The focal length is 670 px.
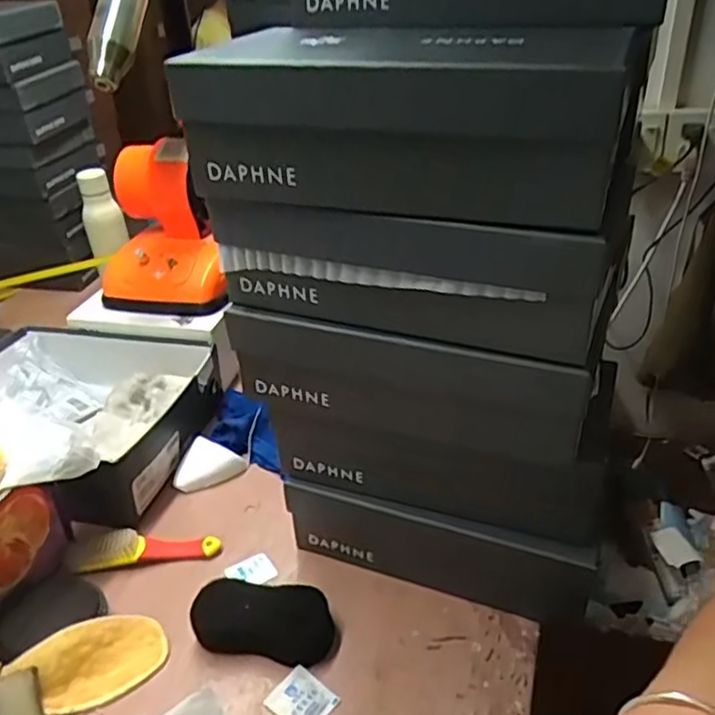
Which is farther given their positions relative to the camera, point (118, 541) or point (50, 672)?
point (118, 541)

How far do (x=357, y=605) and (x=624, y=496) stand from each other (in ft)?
2.25

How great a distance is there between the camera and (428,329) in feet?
1.65

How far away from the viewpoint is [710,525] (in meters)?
1.30

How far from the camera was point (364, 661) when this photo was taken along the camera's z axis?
60.1cm

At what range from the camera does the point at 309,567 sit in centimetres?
69.6

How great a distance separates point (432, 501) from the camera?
0.62 m

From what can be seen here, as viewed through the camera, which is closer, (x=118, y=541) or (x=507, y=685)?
(x=507, y=685)

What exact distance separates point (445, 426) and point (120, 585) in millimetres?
388

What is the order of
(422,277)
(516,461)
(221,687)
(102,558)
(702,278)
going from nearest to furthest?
(422,277)
(516,461)
(221,687)
(102,558)
(702,278)

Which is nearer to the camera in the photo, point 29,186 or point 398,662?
point 398,662

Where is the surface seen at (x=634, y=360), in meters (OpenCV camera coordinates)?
(0.488, 0.006, 1.184)

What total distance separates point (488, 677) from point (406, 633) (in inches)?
3.26

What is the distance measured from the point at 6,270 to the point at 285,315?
92.3 cm

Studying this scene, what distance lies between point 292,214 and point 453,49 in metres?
0.16

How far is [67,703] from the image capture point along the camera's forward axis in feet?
1.88

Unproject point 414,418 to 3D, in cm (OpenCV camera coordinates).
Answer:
(4.6, 4.9, 54.6)

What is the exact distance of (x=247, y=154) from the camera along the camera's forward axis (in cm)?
47.2

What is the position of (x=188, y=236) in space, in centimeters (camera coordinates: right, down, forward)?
(-24.1, -17.2, 95.6)

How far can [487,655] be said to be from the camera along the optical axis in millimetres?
607

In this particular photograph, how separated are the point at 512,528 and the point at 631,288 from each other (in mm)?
666

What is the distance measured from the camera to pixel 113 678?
1.954ft

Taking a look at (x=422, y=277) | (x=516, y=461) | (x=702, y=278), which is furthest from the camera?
(x=702, y=278)
